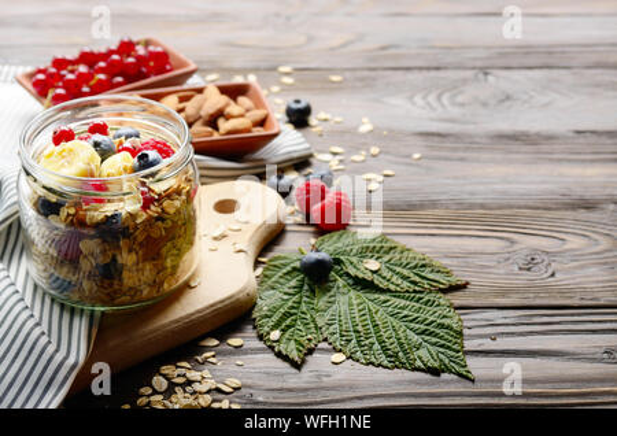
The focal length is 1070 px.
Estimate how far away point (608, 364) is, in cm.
49.9
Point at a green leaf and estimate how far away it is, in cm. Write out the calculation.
Location: (391, 327)
Edge pixels: (318, 300), (464, 355)
Size in the image = sqrt((464 - 318)^2 + (355 - 300)^2) = 156 px
Real size ≈ 7.5 cm
Depth = focal length * real size / size in the image = 1070 * 7.5 / 156 = 51.4 cm
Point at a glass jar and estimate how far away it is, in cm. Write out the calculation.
Location: (109, 211)
Edge pixels: (106, 96), (114, 307)
Size in the image = sqrt((114 - 106)^2 + (307 - 96)^2) = 211 px
Real size ≈ 9.8 cm
Depth = focal length * real size / size in the image = 1070 * 9.8 / 211 = 49.7 cm
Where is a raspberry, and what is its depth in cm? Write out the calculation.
Location: (332, 211)
Edge pixels: (318, 226), (347, 196)
Size in the image = sqrt((347 - 318)^2 + (226 - 196)^2) = 42 px
Real size ≈ 2.2 cm
Depth = focal length * real size / size in the image = 1070 * 2.2 / 42 = 56.0 cm
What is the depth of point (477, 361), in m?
0.499
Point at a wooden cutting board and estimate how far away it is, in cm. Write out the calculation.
Location: (211, 285)
Edge pixels: (71, 392), (277, 195)
Size in the image = sqrt((277 - 71)^2 + (392 - 195)^2) = 285 px
Real size ≈ 13.9 cm
Depth = focal length * real size / size in the image = 1070 * 13.9 / 285 = 52.2 cm
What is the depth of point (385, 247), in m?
0.559
